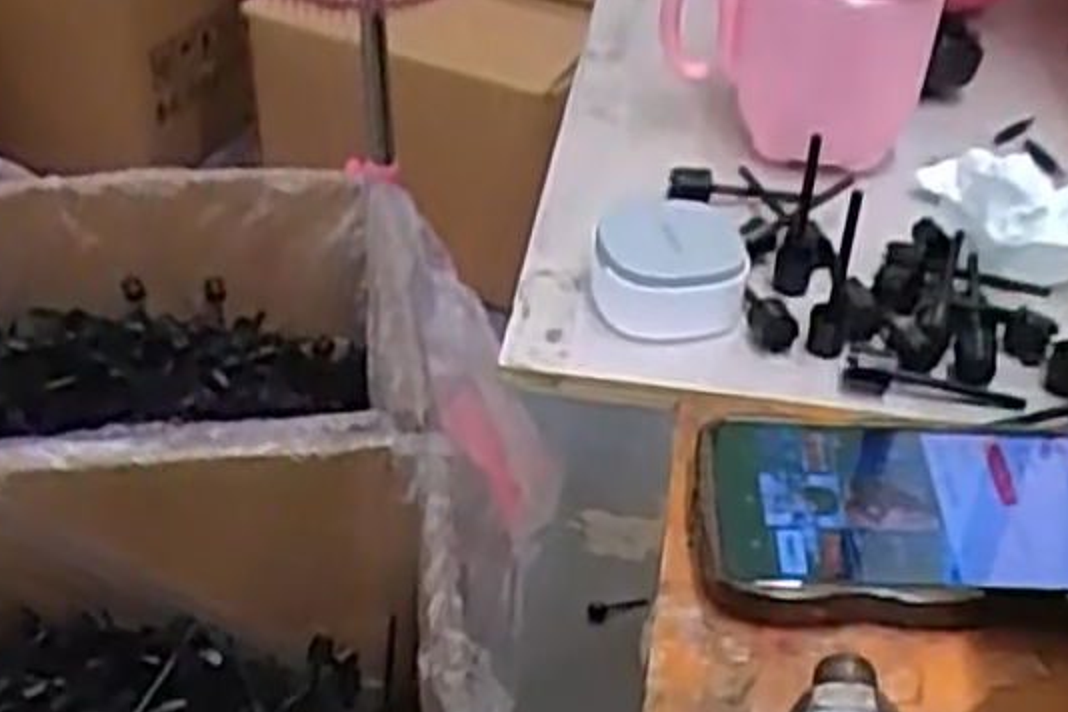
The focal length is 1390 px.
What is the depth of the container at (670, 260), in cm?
50.3
